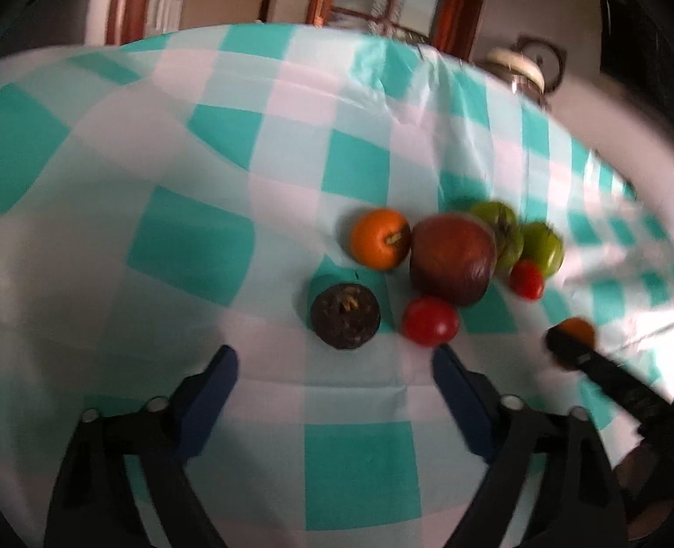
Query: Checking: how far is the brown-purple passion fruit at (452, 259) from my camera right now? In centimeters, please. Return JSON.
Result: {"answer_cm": 14.7}
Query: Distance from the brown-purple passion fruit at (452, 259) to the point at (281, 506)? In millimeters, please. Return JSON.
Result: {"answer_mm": 157}
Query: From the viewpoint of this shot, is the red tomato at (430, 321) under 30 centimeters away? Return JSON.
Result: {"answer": true}
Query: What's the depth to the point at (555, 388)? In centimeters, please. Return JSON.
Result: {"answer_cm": 14.8}
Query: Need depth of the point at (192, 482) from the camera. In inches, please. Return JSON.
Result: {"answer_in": 3.3}
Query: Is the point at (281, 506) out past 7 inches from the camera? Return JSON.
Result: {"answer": false}
